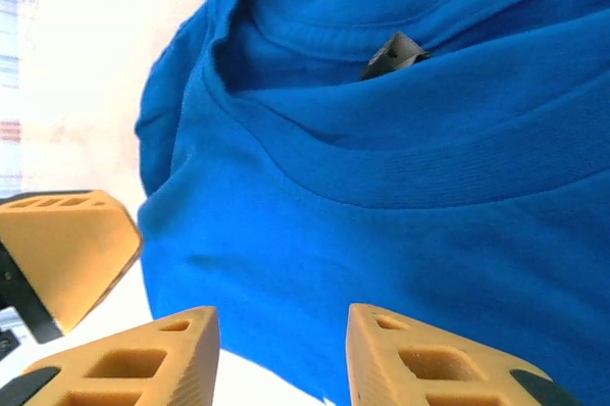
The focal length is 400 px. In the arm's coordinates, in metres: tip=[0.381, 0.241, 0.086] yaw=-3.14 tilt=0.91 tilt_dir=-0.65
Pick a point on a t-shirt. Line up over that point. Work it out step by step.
T-shirt: pixel (386, 202)
Going straight down, the gripper lands at: (368, 297)
Gap right in the image ≈ 0.007 m
Gap up in the image ≈ 0.028 m
Image right, in the arm's axes = (cos(yaw), sin(yaw)) = (cos(-3.14), sin(-3.14)) = (-1.000, -0.002)
Image up, in the arm's axes = (-sin(yaw), cos(yaw)) = (0.002, -1.000)
Move = gap right · image right + gap up · image up = 0.007 · (-1.000, -0.002) + 0.028 · (0.002, -1.000) = (-0.007, -0.028) m
Goal = tip + move = (0.381, 0.241) + (-0.007, -0.028) = (0.374, 0.213) m
Length of the move = √((-0.007)² + (-0.028)²) = 0.029 m
Lined up before moving (within 0.02 m)? 0.029 ≥ 0.02, so no
